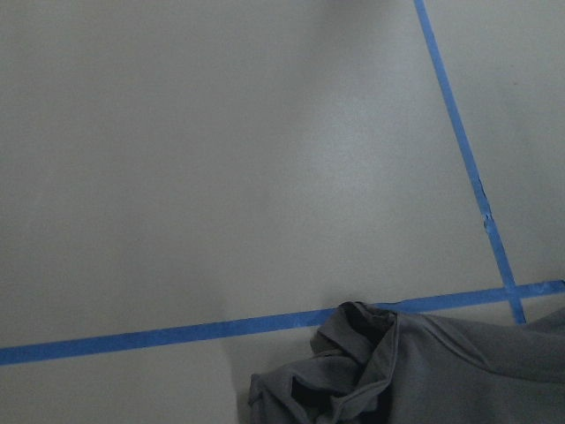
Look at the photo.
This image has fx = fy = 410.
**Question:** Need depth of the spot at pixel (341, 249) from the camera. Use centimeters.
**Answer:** That's 29.7 centimeters.

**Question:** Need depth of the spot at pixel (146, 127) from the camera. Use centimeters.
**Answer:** That's 30.4 centimeters.

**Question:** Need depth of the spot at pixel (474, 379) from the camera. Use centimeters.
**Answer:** That's 27.8 centimeters.

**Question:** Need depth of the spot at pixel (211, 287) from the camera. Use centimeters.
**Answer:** That's 27.3 centimeters.

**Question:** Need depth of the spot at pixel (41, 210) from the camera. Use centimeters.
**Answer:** That's 27.2 centimeters.

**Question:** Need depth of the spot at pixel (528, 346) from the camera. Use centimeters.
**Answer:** That's 29.1 centimeters.

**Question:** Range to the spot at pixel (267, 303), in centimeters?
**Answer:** Estimated at 27.6 centimeters.

